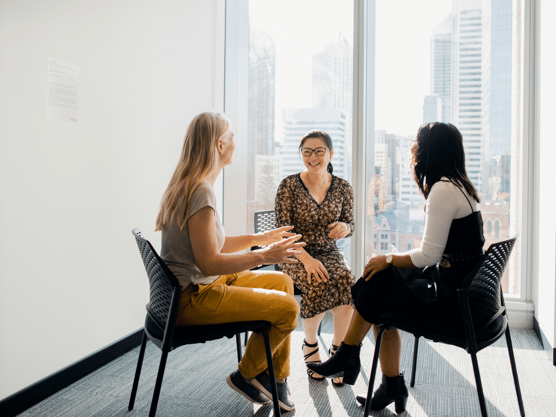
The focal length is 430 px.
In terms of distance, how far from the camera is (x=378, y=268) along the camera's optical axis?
187 cm

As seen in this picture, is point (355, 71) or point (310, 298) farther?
point (355, 71)

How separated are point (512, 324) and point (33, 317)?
3.33 m

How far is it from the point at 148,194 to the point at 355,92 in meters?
1.94

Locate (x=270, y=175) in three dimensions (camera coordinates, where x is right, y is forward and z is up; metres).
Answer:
(-0.07, 3.89, 0.30)

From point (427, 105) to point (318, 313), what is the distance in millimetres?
2089

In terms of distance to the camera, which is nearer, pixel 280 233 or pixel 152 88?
pixel 280 233

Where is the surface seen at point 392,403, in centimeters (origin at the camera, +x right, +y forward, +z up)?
(55, 207, -94)

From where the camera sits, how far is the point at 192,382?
2331mm

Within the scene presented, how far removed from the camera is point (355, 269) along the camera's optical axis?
3678mm

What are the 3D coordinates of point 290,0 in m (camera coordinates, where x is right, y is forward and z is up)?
(0.11, 3.83, 1.88)

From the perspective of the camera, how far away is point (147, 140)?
290 centimetres

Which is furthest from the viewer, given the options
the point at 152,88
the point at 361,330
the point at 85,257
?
the point at 152,88

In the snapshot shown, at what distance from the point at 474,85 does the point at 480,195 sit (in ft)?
2.90

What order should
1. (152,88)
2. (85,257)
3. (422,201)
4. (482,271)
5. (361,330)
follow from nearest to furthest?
1. (482,271)
2. (361,330)
3. (85,257)
4. (152,88)
5. (422,201)

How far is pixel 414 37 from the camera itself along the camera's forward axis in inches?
141

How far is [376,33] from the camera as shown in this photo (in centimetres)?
365

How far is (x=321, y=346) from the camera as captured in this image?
290cm

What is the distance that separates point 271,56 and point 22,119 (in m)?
2.47

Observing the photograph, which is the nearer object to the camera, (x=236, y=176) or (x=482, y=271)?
(x=482, y=271)

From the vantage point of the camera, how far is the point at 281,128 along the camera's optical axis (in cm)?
387

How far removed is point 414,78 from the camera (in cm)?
356

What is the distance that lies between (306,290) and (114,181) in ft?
4.35
